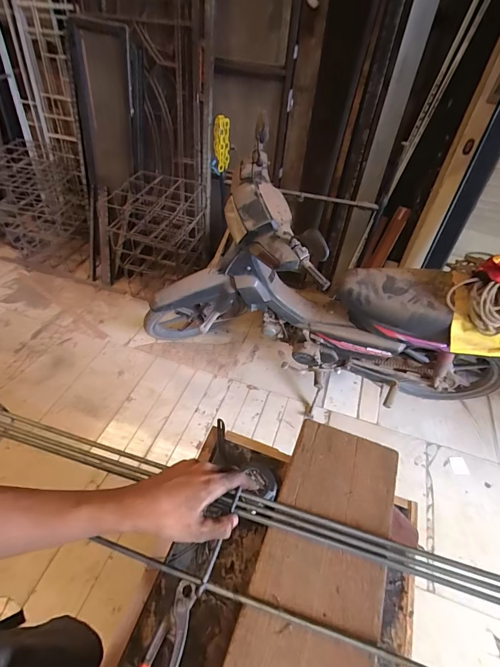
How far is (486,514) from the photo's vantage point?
1451 millimetres

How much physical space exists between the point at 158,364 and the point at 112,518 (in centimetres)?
161.9

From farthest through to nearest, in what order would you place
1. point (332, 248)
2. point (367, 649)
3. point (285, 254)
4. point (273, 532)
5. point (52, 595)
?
point (332, 248), point (52, 595), point (285, 254), point (273, 532), point (367, 649)

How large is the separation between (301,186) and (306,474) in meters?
2.397

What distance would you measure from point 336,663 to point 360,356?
135.1cm

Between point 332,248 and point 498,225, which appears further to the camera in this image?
point 332,248

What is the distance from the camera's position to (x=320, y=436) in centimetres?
48.0

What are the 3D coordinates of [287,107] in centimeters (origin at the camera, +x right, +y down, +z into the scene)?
(21.1, -128.3, 195.5)

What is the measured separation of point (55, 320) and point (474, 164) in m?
2.386

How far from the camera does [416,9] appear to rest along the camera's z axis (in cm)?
162.9

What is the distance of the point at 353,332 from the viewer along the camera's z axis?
1488mm

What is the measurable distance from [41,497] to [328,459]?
1.100 feet

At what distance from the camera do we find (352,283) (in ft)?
4.325

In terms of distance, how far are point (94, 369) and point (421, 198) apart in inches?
81.10

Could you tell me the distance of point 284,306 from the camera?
1.509 m

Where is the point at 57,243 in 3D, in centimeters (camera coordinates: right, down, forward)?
(-134.6, -62.6, 241.1)

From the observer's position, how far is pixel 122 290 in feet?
7.874

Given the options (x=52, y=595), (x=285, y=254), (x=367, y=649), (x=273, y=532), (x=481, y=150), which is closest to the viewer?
(x=367, y=649)

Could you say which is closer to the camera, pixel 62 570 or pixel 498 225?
pixel 62 570

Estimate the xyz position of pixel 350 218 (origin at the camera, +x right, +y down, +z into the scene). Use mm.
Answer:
(592, -676, 2023)

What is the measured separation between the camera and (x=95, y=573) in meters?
1.306

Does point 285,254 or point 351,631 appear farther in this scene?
point 285,254

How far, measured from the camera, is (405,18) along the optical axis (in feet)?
5.385
